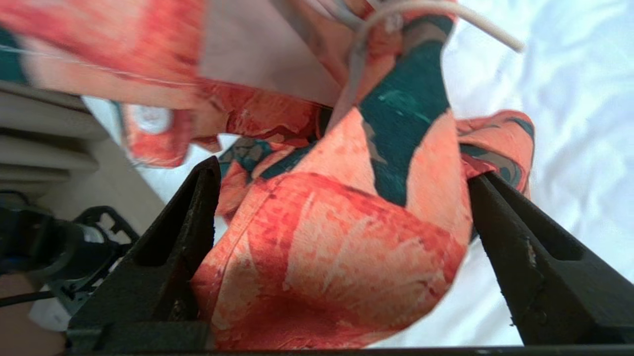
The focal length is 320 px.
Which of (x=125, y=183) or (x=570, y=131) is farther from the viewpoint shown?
(x=125, y=183)

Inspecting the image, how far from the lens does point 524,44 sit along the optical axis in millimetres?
396

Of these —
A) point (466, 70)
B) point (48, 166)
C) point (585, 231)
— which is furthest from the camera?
point (48, 166)

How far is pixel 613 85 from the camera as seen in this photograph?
361mm

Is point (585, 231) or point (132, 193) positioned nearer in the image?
point (585, 231)

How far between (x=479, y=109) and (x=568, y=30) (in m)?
0.130

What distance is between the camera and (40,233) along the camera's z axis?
1.376ft

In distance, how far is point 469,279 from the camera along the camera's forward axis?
14.94 inches

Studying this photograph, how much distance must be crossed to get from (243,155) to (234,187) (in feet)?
0.186

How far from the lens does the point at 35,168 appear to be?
4.463ft

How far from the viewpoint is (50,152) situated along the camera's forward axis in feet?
4.396

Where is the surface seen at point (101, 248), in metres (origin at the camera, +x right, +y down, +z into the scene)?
(-0.349, 0.110, 0.503)

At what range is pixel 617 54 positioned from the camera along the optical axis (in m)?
0.358

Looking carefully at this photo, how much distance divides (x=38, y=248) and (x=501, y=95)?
2.076 feet

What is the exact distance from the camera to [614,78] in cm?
36.0

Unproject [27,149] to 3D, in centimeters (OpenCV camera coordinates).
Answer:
(-117.6, -12.0, 126.4)

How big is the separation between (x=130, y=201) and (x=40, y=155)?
384 millimetres
